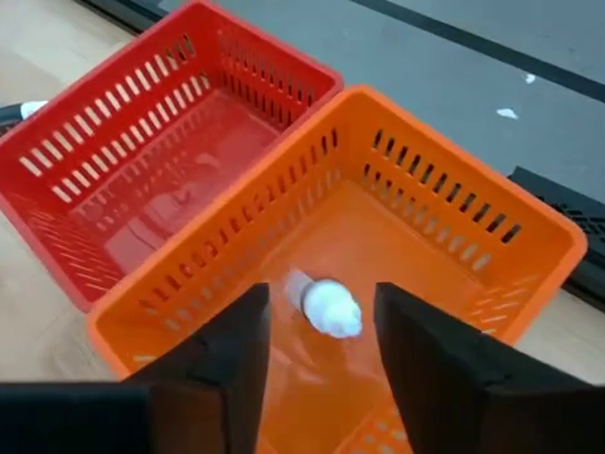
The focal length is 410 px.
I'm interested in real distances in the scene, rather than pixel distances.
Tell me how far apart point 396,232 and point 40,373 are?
0.629 ft

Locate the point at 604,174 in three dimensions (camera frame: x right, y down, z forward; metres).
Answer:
(0.666, -0.116, 0.931)

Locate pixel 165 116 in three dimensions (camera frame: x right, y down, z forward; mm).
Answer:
(-86, -69, 250)

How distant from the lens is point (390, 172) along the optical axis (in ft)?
0.64

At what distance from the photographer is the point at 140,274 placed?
15.0 centimetres

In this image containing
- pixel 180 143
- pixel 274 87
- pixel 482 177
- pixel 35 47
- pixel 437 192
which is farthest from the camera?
pixel 35 47

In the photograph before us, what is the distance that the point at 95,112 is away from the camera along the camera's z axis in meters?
0.22

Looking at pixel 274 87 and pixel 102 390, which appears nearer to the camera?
pixel 102 390

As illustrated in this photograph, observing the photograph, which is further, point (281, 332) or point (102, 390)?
point (281, 332)

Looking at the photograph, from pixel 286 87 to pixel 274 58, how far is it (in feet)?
0.05

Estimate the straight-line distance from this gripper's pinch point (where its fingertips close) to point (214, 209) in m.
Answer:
0.07

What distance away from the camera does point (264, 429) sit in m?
0.17

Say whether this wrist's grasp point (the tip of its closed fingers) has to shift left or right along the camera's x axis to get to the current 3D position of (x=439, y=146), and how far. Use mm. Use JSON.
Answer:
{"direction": "right", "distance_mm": 50}

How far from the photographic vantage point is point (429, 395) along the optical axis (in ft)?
0.25

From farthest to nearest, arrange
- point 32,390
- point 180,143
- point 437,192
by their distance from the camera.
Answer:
point 180,143
point 437,192
point 32,390

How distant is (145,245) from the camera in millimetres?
221

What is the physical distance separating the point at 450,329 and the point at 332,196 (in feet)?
0.49

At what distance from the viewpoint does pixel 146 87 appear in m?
0.23

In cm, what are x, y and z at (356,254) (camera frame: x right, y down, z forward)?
(2.7, 1.4, 20.7)

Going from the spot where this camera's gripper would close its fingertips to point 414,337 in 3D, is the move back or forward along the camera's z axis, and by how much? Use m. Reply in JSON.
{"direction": "back", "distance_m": 0.027}

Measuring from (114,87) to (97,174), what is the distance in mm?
52

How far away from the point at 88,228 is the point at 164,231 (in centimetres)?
4.5

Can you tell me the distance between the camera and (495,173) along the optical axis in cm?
16.1

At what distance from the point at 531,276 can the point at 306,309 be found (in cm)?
8.9

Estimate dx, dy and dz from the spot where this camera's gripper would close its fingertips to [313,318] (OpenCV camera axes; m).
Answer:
(0.000, 0.021, 0.069)

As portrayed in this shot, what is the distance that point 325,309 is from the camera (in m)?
0.17

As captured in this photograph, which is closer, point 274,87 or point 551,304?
point 551,304
